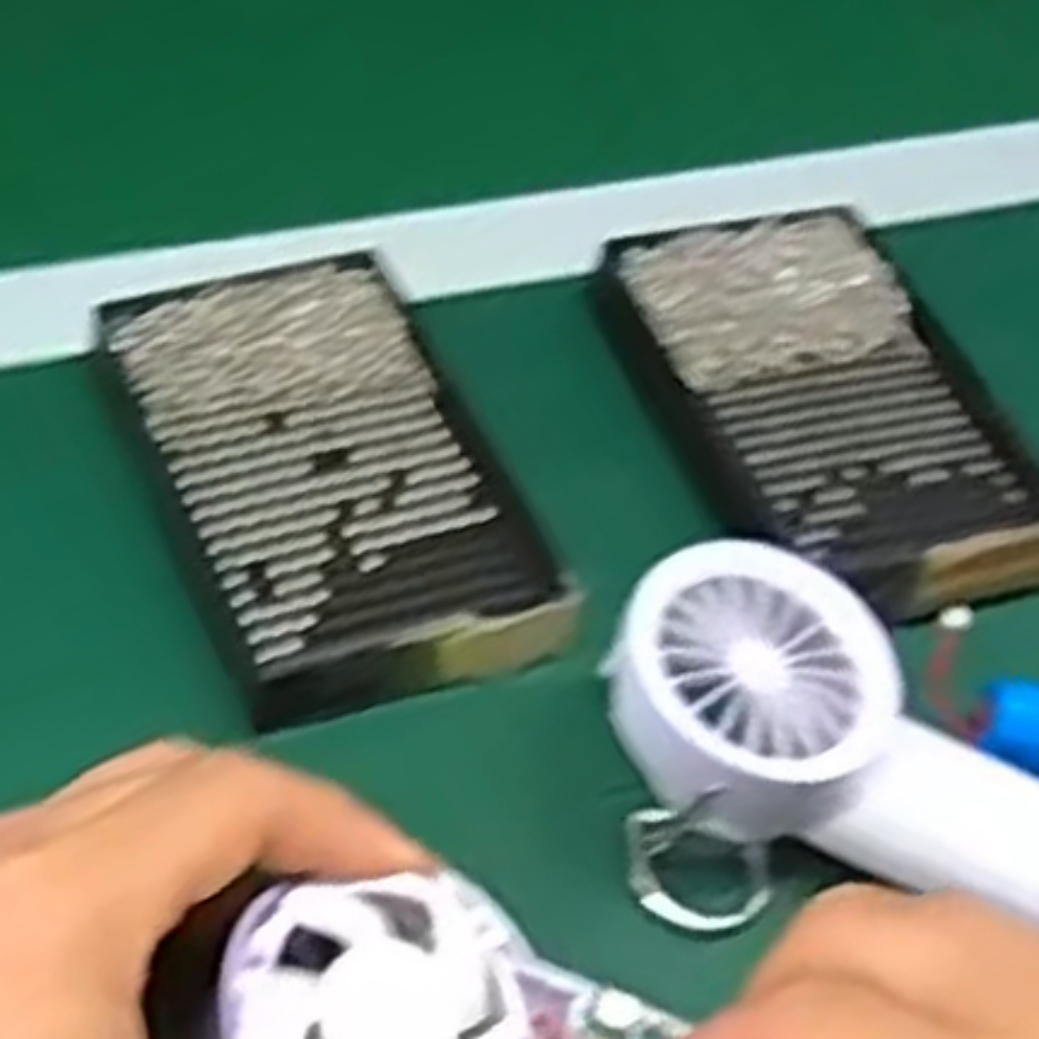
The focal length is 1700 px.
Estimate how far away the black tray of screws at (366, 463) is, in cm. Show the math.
Endpoints: (250, 272), (428, 690)
True size ≈ 12.2 cm
Size in pixels = sqrt((428 - 250)^2 + (690 - 272)^2) = 454 px
Distance from the camera = focal length * true size / size in pixels = 1700 * 12.2 / 454 = 45.7 cm
